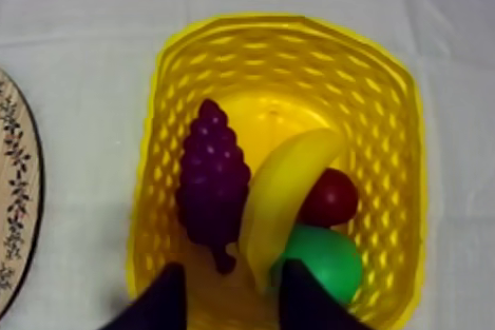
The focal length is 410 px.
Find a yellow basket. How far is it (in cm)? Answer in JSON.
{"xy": [298, 77], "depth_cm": 32.4}
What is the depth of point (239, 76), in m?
0.320
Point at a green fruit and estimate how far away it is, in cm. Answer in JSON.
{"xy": [327, 252], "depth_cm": 27.3}
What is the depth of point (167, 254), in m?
0.268
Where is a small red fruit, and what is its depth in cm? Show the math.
Position in the image: (329, 205)
Opposite edges: (317, 226), (348, 177)
Apparent size = √((348 − 317)² + (226 − 177)²) = 58 px
Real size ≈ 4.1 cm
Depth = focal length × real size / apparent size = 410 × 4.1 / 58 = 29.0 cm
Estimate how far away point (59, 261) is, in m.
0.307
